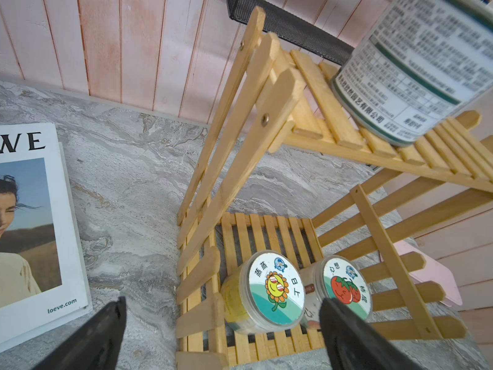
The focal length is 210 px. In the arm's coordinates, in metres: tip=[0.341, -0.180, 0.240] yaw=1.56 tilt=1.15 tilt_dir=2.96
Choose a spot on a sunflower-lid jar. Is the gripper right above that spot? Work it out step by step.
Sunflower-lid jar: at (262, 290)
Where the gripper would land: (161, 339)
Gap right in the picture ≈ 0.092 m
Gap up in the picture ≈ 0.038 m
Picture right, in the arm's axes = (cos(yaw), sin(yaw)) = (cos(1.56), sin(1.56)) = (0.011, 1.000)
Picture up, in the arm's axes = (-sin(yaw), cos(yaw)) = (-1.000, 0.011)
Move = gap right × picture right + gap up × picture up = 0.092 × (0.011, 1.000) + 0.038 × (-1.000, 0.011) = (-0.037, 0.092) m
New position = tip + move = (0.341, -0.180) + (-0.037, 0.092) = (0.304, -0.088) m
Length of the move = √((-0.037)² + 0.092²) = 0.099 m
Lined up (within 0.02 m)? 0.099 ≥ 0.02, so no
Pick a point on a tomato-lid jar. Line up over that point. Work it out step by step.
Tomato-lid jar: at (331, 278)
Where the gripper would land: (161, 339)
Gap right in the picture ≈ 0.195 m
Gap up in the picture ≈ 0.058 m
Picture right, in the arm's axes = (cos(yaw), sin(yaw)) = (cos(1.56), sin(1.56)) = (0.011, 1.000)
Picture up, in the arm's axes = (-sin(yaw), cos(yaw)) = (-1.000, 0.011)
Move = gap right × picture right + gap up × picture up = 0.195 × (0.011, 1.000) + 0.058 × (-1.000, 0.011) = (-0.056, 0.196) m
New position = tip + move = (0.341, -0.180) + (-0.056, 0.196) = (0.285, 0.016) m
Length of the move = √((-0.056)² + 0.196²) = 0.204 m
Lined up to begin with (within 0.02 m)? 0.204 ≥ 0.02, so no
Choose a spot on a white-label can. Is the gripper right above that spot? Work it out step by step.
White-label can: at (438, 49)
Where the gripper would land: (161, 339)
Gap right in the picture ≈ 0.079 m
Gap up in the picture ≈ 0.095 m
Picture right, in the arm's axes = (cos(yaw), sin(yaw)) = (cos(1.56), sin(1.56)) = (0.011, 1.000)
Picture up, in the arm's axes = (-sin(yaw), cos(yaw)) = (-1.000, 0.011)
Move = gap right × picture right + gap up × picture up = 0.079 × (0.011, 1.000) + 0.095 × (-1.000, 0.011) = (-0.094, 0.080) m
New position = tip + move = (0.341, -0.180) + (-0.094, 0.080) = (0.247, -0.100) m
Length of the move = √((-0.094)² + 0.080²) = 0.123 m
Lined up (within 0.02 m)? 0.123 ≥ 0.02, so no
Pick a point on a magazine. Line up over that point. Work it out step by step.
Magazine: at (11, 281)
Where the gripper would land: (161, 339)
Gap right in the picture ≈ -0.165 m
Gap up in the picture ≈ 0.042 m
Picture right, in the arm's axes = (cos(yaw), sin(yaw)) = (cos(1.56), sin(1.56)) = (0.011, 1.000)
Picture up, in the arm's axes = (-sin(yaw), cos(yaw)) = (-1.000, 0.011)
Move = gap right × picture right + gap up × picture up = -0.165 × (0.011, 1.000) + 0.042 × (-1.000, 0.011) = (-0.044, -0.165) m
New position = tip + move = (0.341, -0.180) + (-0.044, -0.165) = (0.297, -0.345) m
Length of the move = √((-0.044)² + (-0.165)²) = 0.171 m
Lined up to begin with (within 0.02 m)? 0.171 ≥ 0.02, so no
